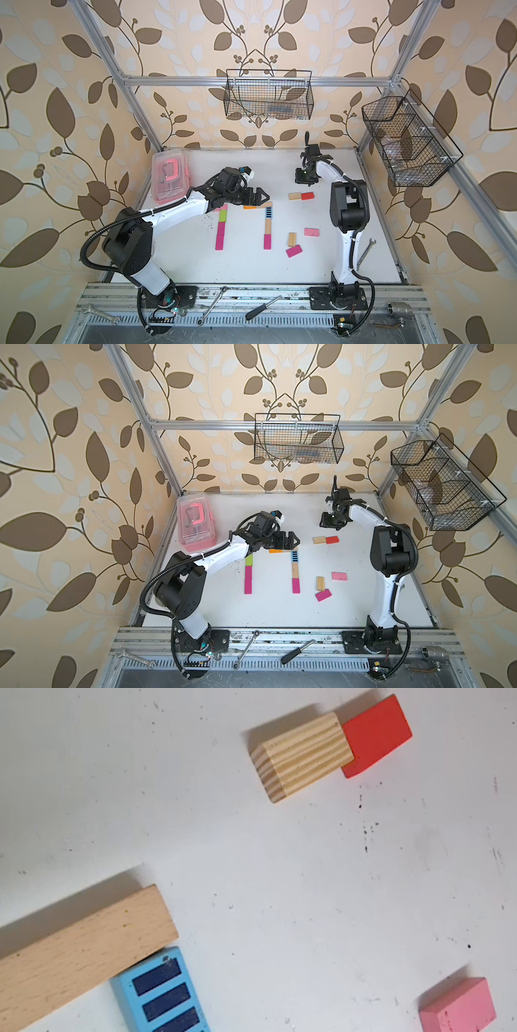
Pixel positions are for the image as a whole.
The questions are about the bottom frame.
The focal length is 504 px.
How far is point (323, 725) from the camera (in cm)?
28.6
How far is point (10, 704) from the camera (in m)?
0.203
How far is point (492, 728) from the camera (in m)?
0.426
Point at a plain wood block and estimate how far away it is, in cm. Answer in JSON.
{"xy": [74, 960], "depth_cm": 19.2}
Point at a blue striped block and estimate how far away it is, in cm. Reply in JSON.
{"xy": [172, 1025], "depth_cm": 21.2}
